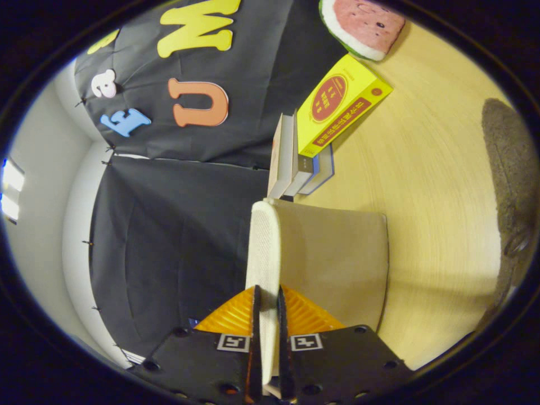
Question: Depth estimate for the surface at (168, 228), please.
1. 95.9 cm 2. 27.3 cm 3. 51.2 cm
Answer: 1

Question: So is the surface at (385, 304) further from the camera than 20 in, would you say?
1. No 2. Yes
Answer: 1

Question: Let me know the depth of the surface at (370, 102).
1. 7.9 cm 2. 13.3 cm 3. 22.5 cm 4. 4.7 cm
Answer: 3

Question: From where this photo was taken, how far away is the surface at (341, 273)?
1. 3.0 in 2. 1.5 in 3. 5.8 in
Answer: 3

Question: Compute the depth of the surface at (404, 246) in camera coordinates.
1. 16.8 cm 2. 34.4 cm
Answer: 1

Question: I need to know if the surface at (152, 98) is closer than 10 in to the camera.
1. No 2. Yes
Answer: 1

